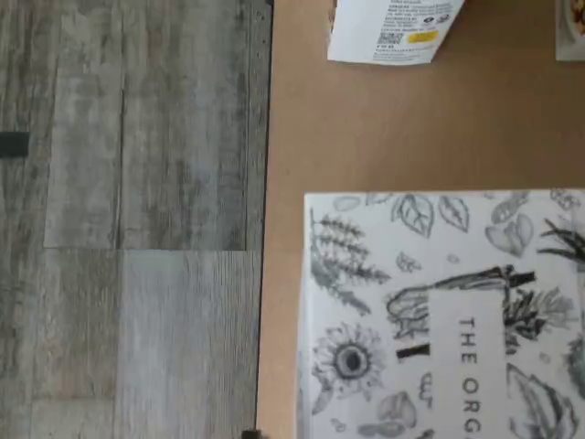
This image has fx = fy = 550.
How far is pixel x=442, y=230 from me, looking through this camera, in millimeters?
Roughly 114 mm
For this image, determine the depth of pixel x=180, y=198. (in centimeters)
Roughly 37.7 cm
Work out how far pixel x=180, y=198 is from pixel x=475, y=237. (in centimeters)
Roughly 29.0 cm
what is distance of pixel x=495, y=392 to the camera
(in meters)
Roughly 0.107 m
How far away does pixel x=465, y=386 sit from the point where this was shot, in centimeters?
Roughly 10.8 cm
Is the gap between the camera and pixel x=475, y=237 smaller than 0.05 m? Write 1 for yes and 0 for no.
0
